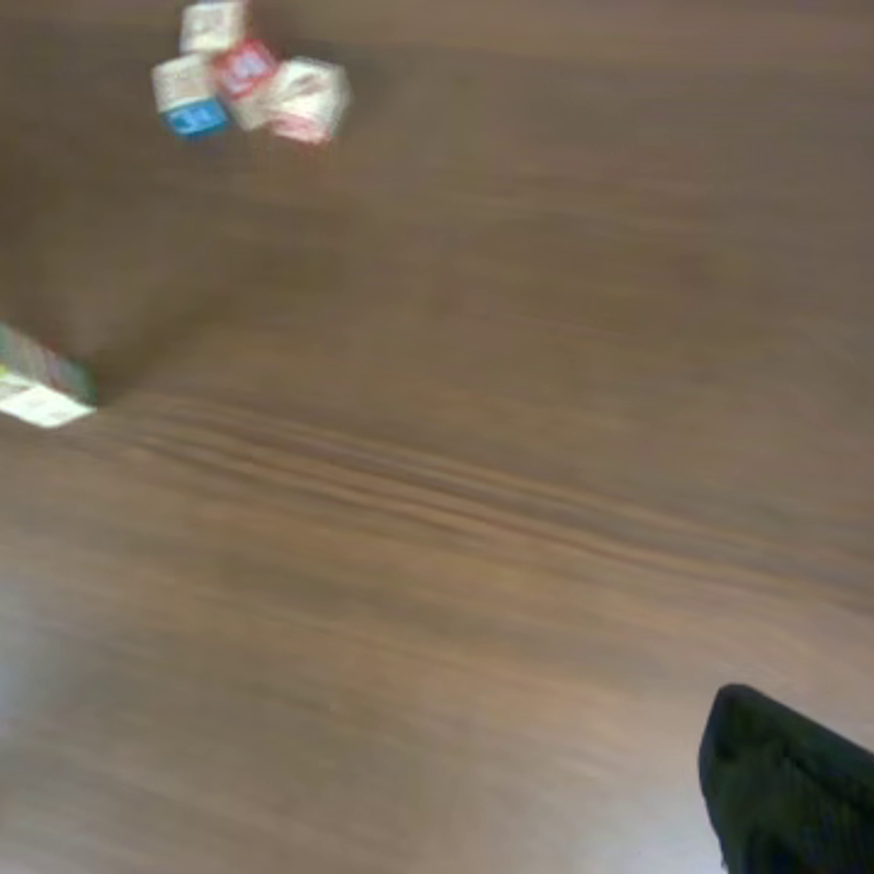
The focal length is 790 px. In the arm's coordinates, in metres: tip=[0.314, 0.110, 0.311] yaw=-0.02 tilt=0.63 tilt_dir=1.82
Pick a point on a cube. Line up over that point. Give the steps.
Cube: at (180, 76)
Where the gripper would land: (448, 612)
Gap right in the picture ≈ -0.145 m
Gap up in the picture ≈ 0.303 m
Picture right, in the arm's axes = (cos(yaw), sin(yaw)) = (cos(-0.02), sin(-0.02)) = (1.000, -0.020)
Picture up, in the arm's axes = (-sin(yaw), cos(yaw)) = (0.020, 1.000)
Move = gap right × picture right + gap up × picture up = -0.145 × (1.000, -0.020) + 0.303 × (0.020, 1.000) = (-0.139, 0.306) m
Goal = tip + move = (0.314, 0.110) + (-0.139, 0.306) = (0.175, 0.416) m
Length of the move = √((-0.139)² + 0.306²) = 0.336 m
Already lined up (within 0.02 m)? 0.336 ≥ 0.02, so no
